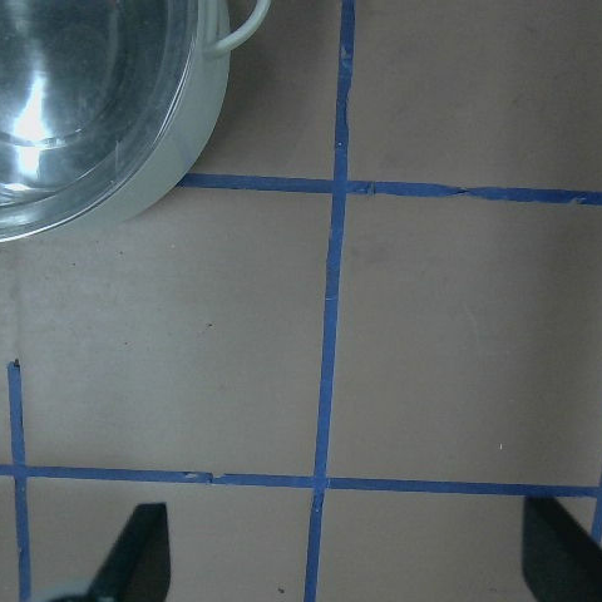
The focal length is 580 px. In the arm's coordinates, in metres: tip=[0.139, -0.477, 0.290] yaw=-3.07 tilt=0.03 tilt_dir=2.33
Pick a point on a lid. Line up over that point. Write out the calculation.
Lid: pixel (33, 103)
Going straight down, the gripper lands at: (307, 325)
Offset right in the image ~ -0.177 m
Offset up in the image ~ 0.159 m
Image right, in the arm's axes = (cos(yaw), sin(yaw)) = (cos(-3.07), sin(-3.07)) = (-0.997, -0.072)
Image up, in the arm's axes = (-sin(yaw), cos(yaw)) = (0.072, -0.997)
Move = offset right * image right + offset up * image up = -0.177 * (-0.997, -0.072) + 0.159 * (0.072, -0.997) = (0.188, -0.146) m
New position = tip + move = (0.139, -0.477) + (0.188, -0.146) = (0.327, -0.623) m
Length of the move = sqrt(0.188**2 + (-0.146)**2) = 0.238 m
Lined up before the move (within 0.02 m)? 0.238 >= 0.02, so no
